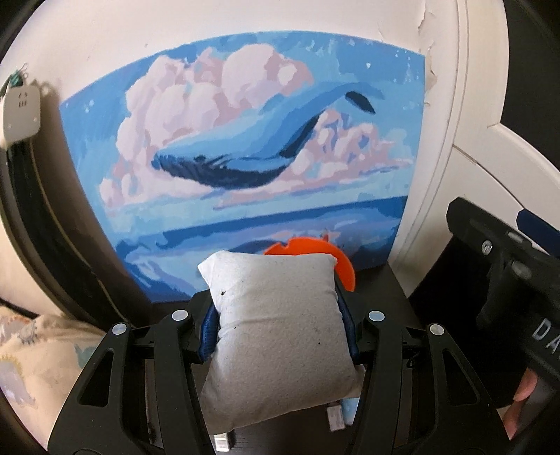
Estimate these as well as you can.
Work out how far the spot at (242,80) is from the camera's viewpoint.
7.1 inches
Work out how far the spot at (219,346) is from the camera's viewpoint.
2.8 inches
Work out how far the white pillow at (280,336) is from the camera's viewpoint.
2.7 inches
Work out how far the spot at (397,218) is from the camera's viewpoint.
13.1 inches
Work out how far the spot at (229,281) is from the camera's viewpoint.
3.5 inches
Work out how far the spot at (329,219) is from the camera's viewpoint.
12.1 inches
